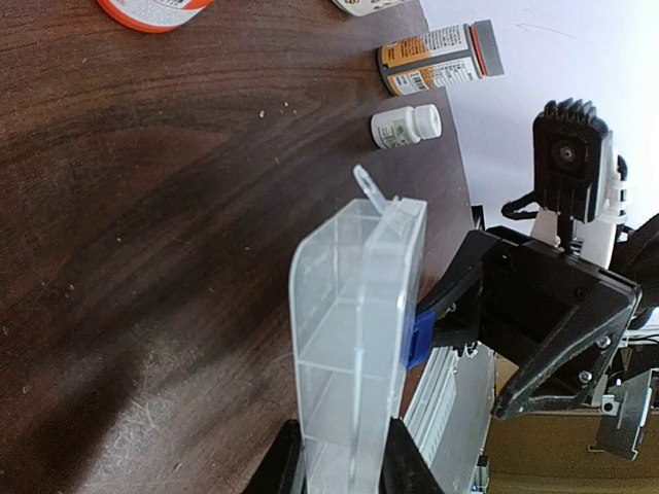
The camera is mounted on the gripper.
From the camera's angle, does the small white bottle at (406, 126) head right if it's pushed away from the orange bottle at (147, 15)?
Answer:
Yes
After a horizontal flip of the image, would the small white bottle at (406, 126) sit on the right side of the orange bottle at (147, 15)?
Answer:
No
